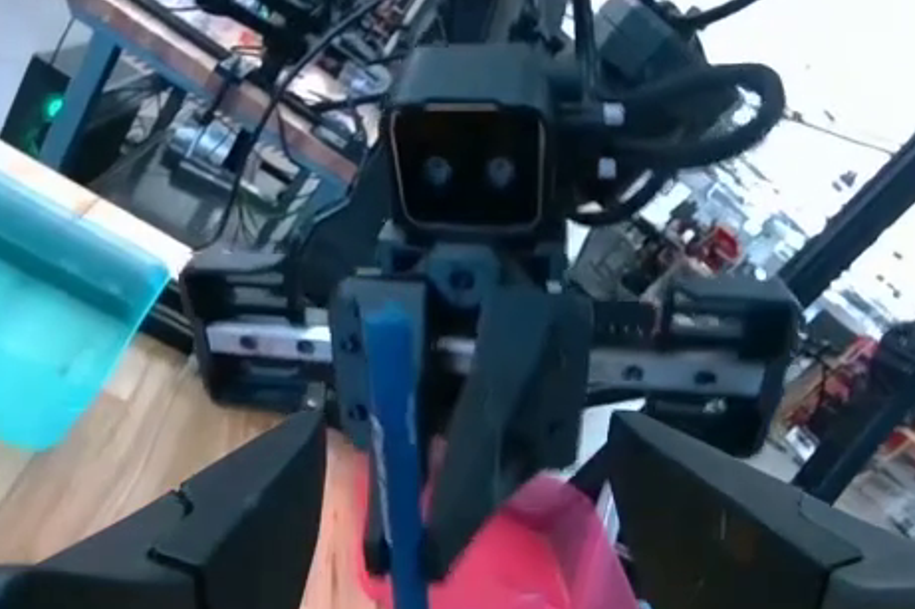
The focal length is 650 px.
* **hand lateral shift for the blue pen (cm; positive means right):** -1.6
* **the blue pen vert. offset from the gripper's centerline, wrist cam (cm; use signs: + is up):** 1.6
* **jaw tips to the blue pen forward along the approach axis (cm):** 1.4
